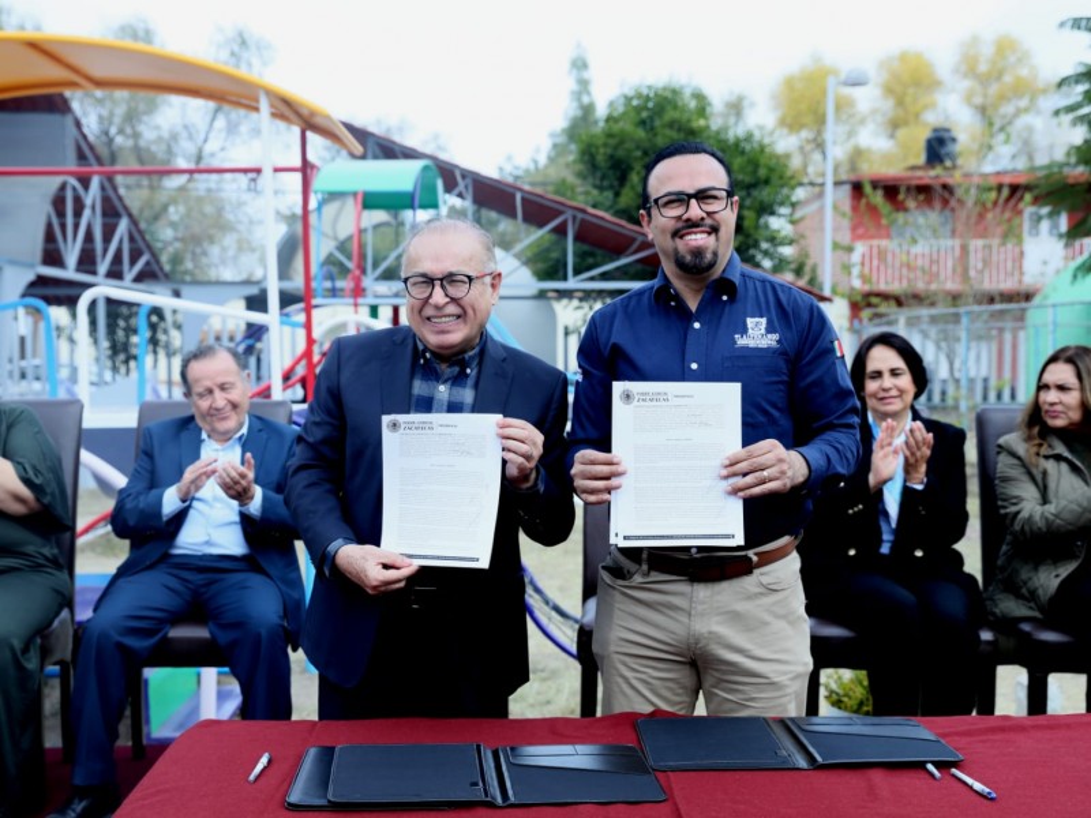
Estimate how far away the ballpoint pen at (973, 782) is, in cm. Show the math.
Edges: (949, 769), (996, 799)
Physical span across the view ≈ 9.6 cm
Span in the image = sqrt((996 - 949)^2 + (799 - 769)^2) = 56 px
Focal length ≈ 970 px
Distance = focal length * physical span / span in the image = 970 * 9.6 / 56 = 166.3 cm
